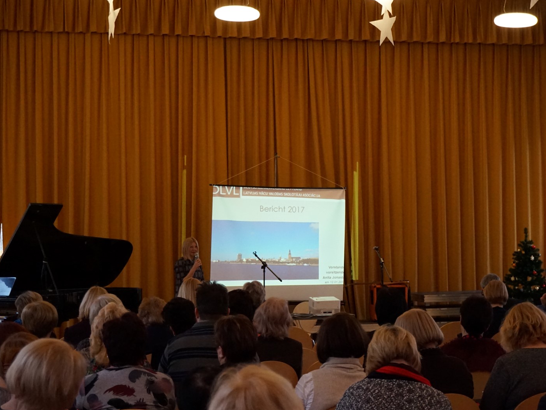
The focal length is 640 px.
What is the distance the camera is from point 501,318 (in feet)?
15.3

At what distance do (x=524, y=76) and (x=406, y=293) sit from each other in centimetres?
411

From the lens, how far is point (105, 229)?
8.65m

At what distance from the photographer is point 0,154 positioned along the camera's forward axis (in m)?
8.72

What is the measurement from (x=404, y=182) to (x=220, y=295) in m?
6.37

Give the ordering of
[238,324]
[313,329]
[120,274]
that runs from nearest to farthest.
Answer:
[238,324], [313,329], [120,274]

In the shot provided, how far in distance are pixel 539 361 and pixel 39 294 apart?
405cm

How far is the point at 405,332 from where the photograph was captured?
2.50 meters

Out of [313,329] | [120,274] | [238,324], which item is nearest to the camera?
[238,324]

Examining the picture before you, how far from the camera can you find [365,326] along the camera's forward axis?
28.6 feet

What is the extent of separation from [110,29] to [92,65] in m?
3.57

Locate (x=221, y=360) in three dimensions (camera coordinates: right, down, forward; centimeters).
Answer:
(-22, 68, 280)

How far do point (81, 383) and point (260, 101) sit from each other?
747 centimetres

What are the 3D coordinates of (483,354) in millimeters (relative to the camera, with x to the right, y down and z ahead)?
(1192, 846, 3589)

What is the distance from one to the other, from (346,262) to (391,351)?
691 cm

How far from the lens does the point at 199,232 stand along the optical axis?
893 cm

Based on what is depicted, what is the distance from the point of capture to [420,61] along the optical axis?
9638mm

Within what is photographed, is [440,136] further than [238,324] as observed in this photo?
Yes

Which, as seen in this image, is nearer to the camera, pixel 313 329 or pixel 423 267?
pixel 313 329

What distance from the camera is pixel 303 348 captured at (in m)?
4.02

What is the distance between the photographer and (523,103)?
9.80m

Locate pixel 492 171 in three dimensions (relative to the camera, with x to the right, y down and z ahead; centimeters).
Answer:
(336, -52, 968)

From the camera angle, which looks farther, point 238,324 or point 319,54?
point 319,54
